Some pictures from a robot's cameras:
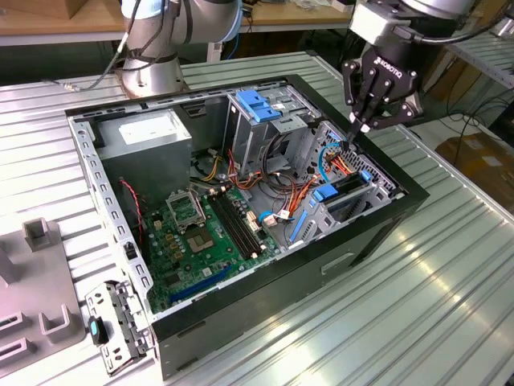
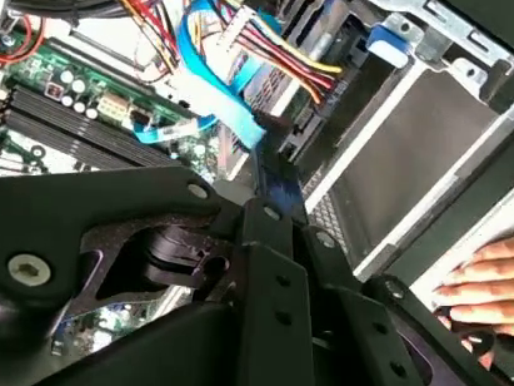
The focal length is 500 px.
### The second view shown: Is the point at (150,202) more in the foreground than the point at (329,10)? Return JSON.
{"answer": true}

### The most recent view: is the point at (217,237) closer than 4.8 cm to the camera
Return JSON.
{"answer": false}

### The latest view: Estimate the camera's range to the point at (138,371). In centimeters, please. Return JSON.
{"answer_cm": 6.8}

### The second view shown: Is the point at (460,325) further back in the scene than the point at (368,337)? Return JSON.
{"answer": true}

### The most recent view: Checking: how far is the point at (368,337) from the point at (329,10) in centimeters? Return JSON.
{"answer_cm": 16.9}

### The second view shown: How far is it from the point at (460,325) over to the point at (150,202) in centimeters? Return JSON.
{"answer_cm": 45.1}

